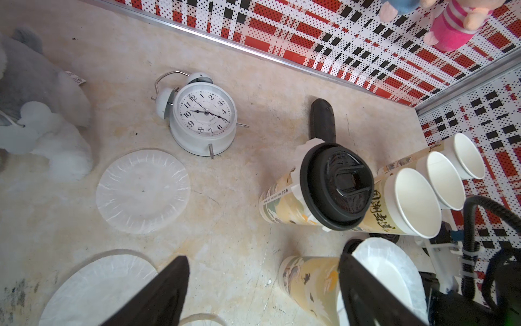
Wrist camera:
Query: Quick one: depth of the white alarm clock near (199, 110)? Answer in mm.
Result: around 309 mm
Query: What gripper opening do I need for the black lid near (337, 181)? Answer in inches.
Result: around 3.1 in
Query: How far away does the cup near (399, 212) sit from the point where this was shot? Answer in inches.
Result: around 9.1 in
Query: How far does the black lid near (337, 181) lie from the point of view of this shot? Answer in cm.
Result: around 18.6 cm
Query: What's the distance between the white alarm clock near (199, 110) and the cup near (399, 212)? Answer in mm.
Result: around 321 mm
